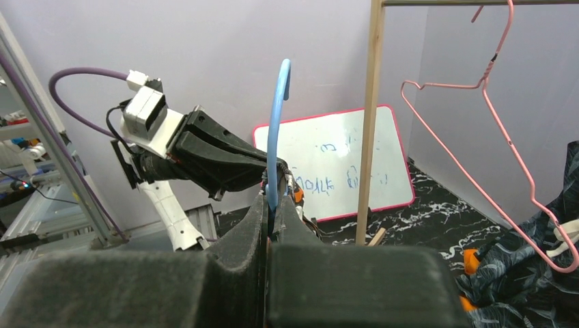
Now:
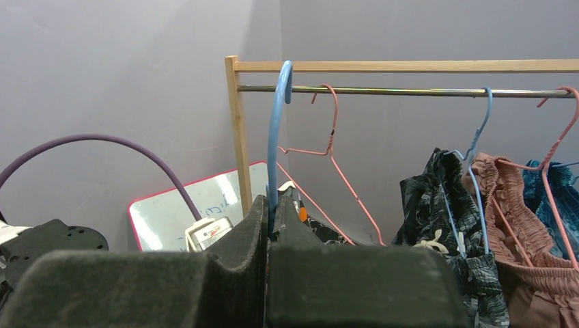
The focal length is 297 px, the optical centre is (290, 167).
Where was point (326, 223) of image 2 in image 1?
[445, 183]
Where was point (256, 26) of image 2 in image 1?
out of view
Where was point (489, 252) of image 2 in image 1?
out of view
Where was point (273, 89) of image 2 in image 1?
[426, 3]
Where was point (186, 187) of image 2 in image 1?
[305, 121]
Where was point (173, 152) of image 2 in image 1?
[298, 84]
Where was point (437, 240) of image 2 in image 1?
out of view
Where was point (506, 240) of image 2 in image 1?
out of view
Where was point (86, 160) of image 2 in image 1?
[225, 83]
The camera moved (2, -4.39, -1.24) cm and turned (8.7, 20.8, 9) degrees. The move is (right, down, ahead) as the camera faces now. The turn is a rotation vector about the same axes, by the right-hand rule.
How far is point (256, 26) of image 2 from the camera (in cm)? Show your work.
Match in image 1: out of view, so can't triangulate
Depth by eye ≈ 89.1 cm
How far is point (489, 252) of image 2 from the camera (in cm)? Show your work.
Match in image 1: out of view, so can't triangulate
Depth by eye ≈ 34.0 cm
